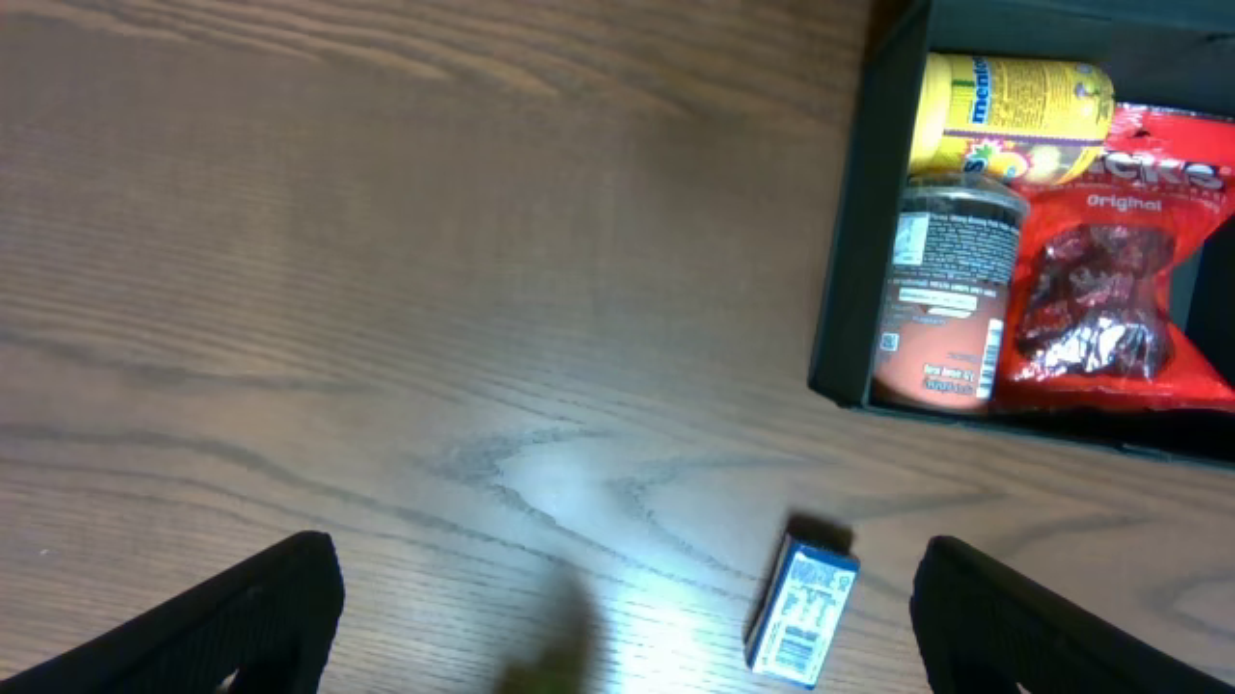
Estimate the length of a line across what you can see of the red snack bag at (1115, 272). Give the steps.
Physical span ≈ 14.4 cm
Opposite edges: (1115, 124), (1115, 409)
Apparent span = 409 - 124 = 285 px
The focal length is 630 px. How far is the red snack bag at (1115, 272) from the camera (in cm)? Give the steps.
Distance = focal length × physical span / apparent span = 630 × 14.4 / 285 = 31.8 cm
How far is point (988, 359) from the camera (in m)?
0.281
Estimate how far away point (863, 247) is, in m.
0.304
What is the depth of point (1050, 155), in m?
0.286
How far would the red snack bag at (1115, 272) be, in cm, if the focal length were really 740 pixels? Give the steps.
Distance = focal length × physical span / apparent span = 740 × 14.4 / 285 = 37.4 cm
